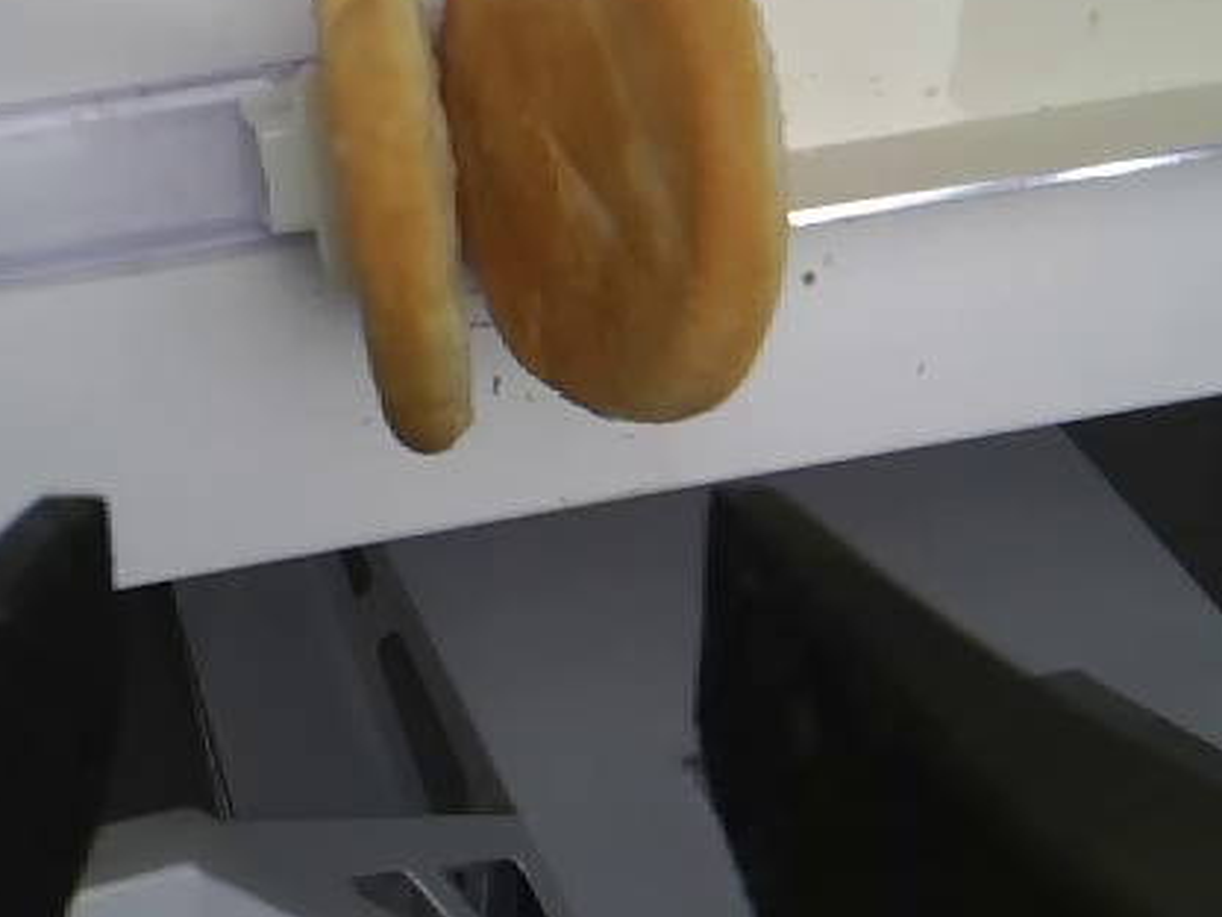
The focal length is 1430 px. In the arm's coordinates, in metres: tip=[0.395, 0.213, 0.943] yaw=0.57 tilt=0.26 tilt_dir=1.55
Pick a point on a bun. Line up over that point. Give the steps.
Bun: at (612, 104)
Where the gripper would land: (272, 268)
Offset right in the picture ≈ 0.047 m
Offset up in the picture ≈ 0.036 m
Picture right, in the arm's axes = (cos(yaw), sin(yaw)) = (cos(0.57), sin(0.57)) = (0.842, 0.540)
Picture up, in the arm's axes = (-sin(yaw), cos(yaw)) = (-0.540, 0.842)
Move = offset right · picture right + offset up · picture up = 0.047 · (0.842, 0.540) + 0.036 · (-0.540, 0.842) = (0.020, 0.056) m
New position = tip + move = (0.395, 0.213) + (0.020, 0.056) = (0.415, 0.269) m
Length of the move = √(0.020² + 0.056²) = 0.059 m
Lined up already (within 0.02 m)? 0.059 ≥ 0.02, so no
